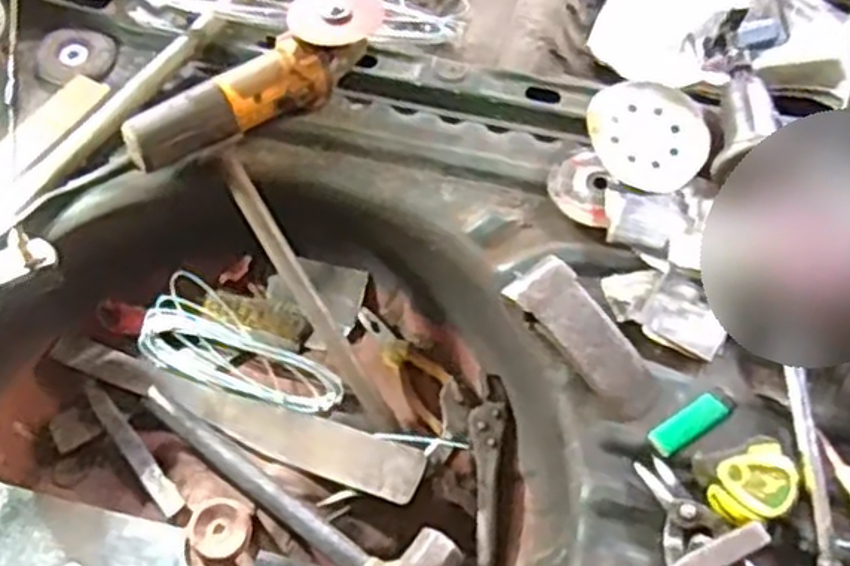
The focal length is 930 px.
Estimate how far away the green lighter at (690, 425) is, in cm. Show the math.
Edges: (652, 451), (728, 396)
Actual size ≈ 7.9 cm
Apparent size = √((728 - 652)² + (451 - 396)²) = 94 px
Distance = focal length × actual size / apparent size = 930 × 7.9 / 94 = 78.2 cm
